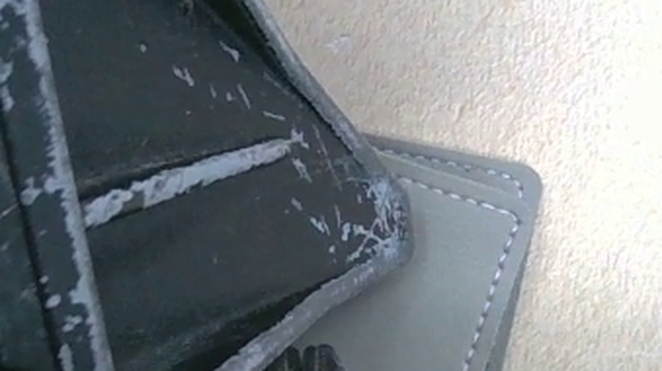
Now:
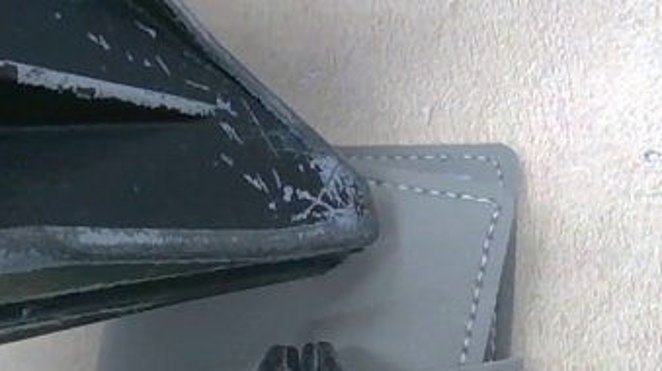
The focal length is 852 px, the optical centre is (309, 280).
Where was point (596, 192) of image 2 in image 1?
[609, 230]
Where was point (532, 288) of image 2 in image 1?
[525, 315]
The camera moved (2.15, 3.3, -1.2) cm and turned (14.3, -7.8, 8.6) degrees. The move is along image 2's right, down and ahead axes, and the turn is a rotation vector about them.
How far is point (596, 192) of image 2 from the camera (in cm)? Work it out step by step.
In image 1: (609, 230)
Lens distortion: small
Without the rotation = (609, 230) rotated by (-14.3, 7.8, -8.6) degrees = (755, 390)
Disparity in y = 390 − 192 = 198 px
Pixels from centre = 390 − 280 = 110 px
Depth = (focal length × move down − pixels from centre × move ahead) / disparity = (852 × 3.3 − 110 × (-1.2)) / 198 = (2811.6 − (-132)) / 198 = 2943.6 / 198 = 14.9 cm
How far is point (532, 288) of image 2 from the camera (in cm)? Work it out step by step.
In image 1: (525, 315)
Lens distortion: small
Without the rotation = (525, 315) rotated by (-14.3, 7.8, -8.6) degrees = (685, 496)
Disparity in y = 496 − 288 = 208 px
Pixels from centre = 496 − 280 = 216 px
Depth = (focal length × move down − pixels from centre × move ahead) / disparity = (852 × 3.3 − 216 × (-1.2)) / 208 = (2811.6 − (-259.2)) / 208 = 3070.8 / 208 = 14.8 cm
